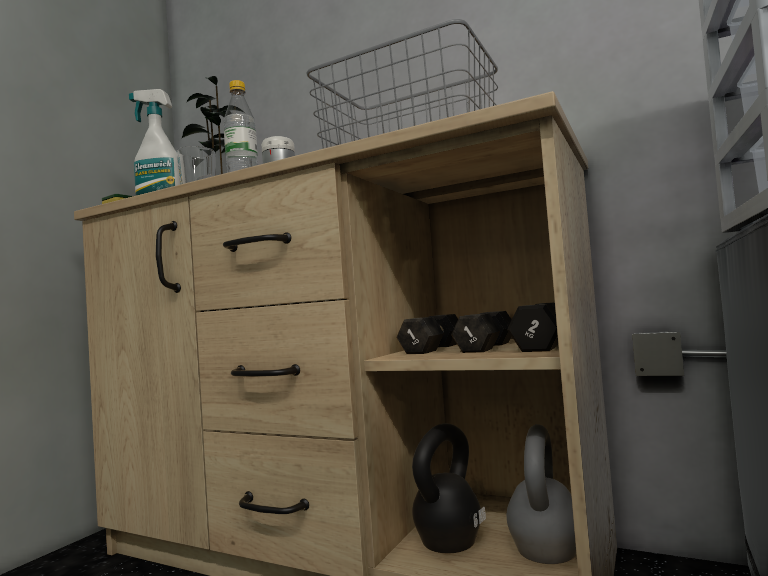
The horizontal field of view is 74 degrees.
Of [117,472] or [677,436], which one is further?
[117,472]

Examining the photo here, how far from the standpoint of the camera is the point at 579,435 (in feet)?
2.326

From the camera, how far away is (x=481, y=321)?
2.857 feet

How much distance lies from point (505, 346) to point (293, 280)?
1.342ft

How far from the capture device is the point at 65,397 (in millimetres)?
1277

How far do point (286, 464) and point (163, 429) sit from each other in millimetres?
322

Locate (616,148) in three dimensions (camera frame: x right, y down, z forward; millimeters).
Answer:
(474, -285, 1043)

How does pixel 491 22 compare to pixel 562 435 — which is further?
pixel 491 22

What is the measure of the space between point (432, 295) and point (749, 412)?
2.070 feet

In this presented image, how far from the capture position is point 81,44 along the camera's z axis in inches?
54.77

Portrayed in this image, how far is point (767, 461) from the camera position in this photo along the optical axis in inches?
25.19

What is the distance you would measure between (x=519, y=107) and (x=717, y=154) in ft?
1.059

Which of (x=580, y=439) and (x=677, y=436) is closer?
(x=580, y=439)

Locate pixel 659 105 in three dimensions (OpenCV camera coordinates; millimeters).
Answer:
(543, -360, 1008)

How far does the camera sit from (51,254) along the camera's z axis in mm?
1275

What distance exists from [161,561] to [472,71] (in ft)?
4.264

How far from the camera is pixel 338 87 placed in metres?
1.353

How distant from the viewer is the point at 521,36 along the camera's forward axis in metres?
1.132

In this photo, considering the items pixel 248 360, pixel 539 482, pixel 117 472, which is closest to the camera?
pixel 539 482

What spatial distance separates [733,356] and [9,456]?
4.863 feet

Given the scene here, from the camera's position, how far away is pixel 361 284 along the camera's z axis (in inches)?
35.34

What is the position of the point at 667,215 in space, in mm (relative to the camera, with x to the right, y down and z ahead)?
(555, -142, 1001)

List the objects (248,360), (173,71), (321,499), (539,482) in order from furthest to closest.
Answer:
(173,71)
(248,360)
(321,499)
(539,482)
